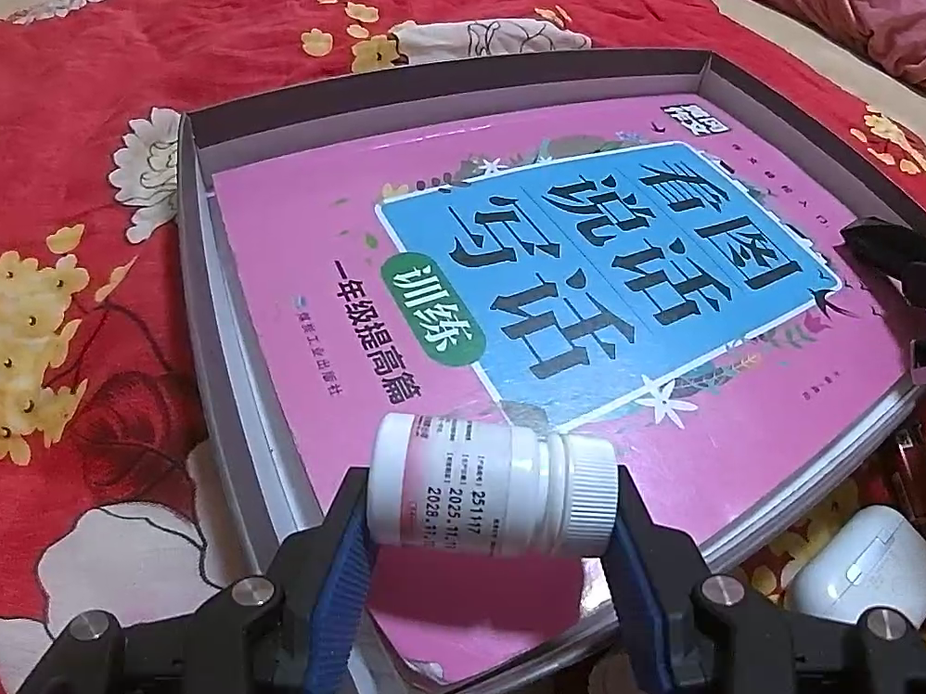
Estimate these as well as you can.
Can I get the width of the white pill bottle at 447,483 (cm)? Digits only. 2.6
How long is the white pill bottle at 447,483, measured along its longest visible side (cm)? Digits only. 4.6
Tell me the distance between the white pill bottle at 447,483 and the white ribbed cap at 591,483. I need it in cm. Digits only. 2.6
